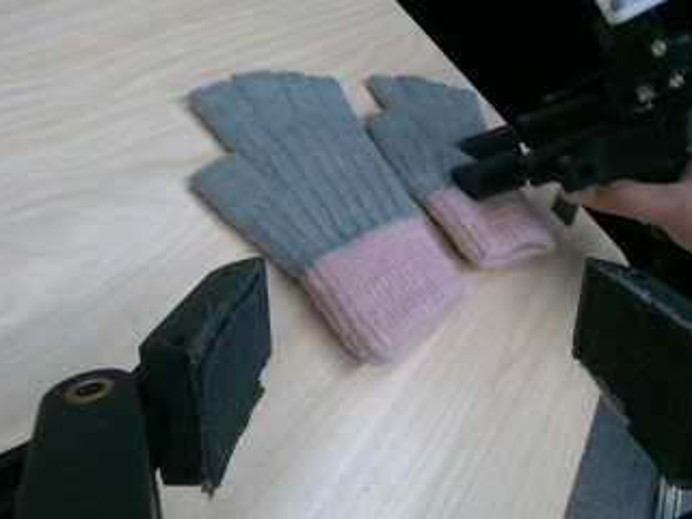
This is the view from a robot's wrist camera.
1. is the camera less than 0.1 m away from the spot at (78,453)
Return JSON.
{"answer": true}
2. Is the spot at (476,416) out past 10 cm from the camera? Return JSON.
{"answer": true}
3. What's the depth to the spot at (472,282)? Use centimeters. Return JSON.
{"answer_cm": 26.8}
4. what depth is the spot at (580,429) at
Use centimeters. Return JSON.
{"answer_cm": 25.5}
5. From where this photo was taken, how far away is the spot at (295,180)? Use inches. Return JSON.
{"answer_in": 8.9}
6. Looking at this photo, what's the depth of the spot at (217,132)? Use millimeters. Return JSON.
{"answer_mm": 228}
